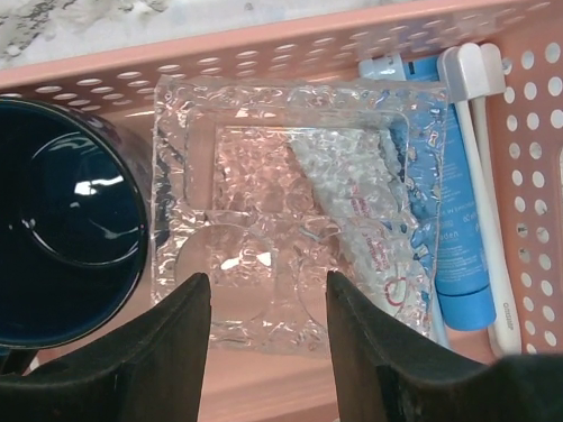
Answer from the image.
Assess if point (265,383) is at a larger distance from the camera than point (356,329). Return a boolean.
true

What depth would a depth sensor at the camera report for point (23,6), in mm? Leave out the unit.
222

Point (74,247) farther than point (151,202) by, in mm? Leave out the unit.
67

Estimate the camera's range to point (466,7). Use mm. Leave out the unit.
163

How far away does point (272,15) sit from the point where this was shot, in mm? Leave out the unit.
235

